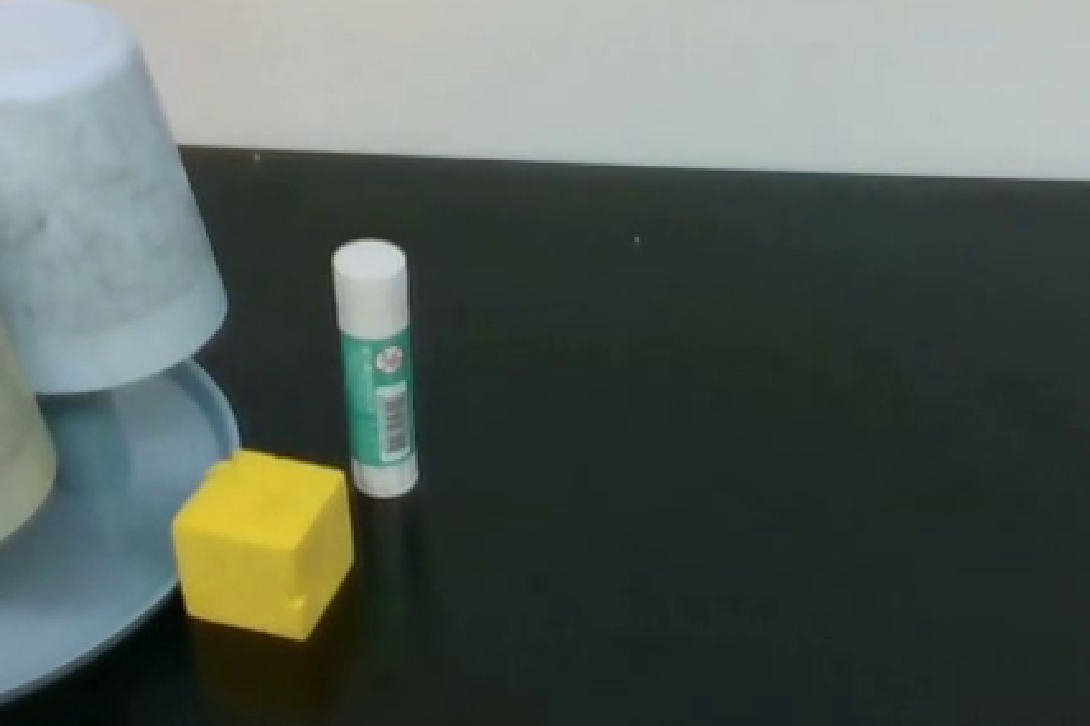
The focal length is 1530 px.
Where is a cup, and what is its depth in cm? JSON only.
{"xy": [34, 113], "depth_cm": 33.8}
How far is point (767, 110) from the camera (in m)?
0.618
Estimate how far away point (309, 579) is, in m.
0.402
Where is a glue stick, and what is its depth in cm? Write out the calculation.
Position in the image: (368, 271)
Opposite edges: (345, 371), (411, 366)
Apparent span = √((411 - 345)² + (371 - 366)²) = 66 px
Real span ≈ 1.8 cm
Depth = focal length · real span / apparent span = 1530 · 1.8 / 66 = 41.7 cm
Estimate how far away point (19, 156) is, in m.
0.341
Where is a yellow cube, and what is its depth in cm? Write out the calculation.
Position in the image: (266, 528)
Opposite edges: (173, 524), (353, 562)
Apparent span = √((353 - 173)² + (562 - 524)²) = 184 px
Real span ≈ 5.1 cm
Depth = focal length · real span / apparent span = 1530 · 5.1 / 184 = 42.4 cm
